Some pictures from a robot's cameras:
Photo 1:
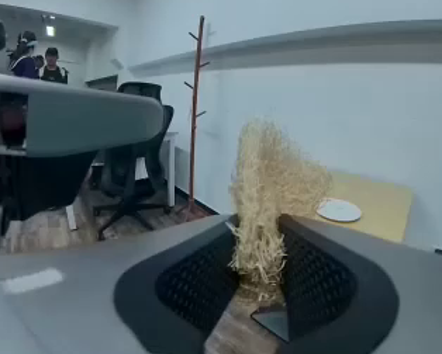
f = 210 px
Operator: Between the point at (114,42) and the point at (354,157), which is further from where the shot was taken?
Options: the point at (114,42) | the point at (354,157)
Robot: the point at (114,42)
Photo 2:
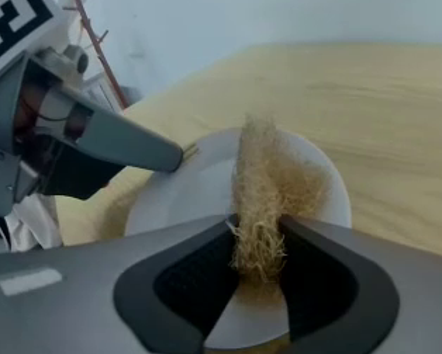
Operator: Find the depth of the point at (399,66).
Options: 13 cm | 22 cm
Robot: 22 cm
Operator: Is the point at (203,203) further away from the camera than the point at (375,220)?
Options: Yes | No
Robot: Yes
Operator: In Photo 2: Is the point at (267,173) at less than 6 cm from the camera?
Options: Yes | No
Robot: No
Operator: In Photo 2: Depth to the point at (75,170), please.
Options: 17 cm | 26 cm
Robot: 17 cm
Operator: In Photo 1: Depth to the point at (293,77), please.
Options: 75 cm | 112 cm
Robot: 112 cm
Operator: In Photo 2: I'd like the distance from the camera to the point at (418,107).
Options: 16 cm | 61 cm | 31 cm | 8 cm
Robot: 16 cm
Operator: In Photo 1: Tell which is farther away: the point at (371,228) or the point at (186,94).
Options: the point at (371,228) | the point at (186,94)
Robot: the point at (186,94)
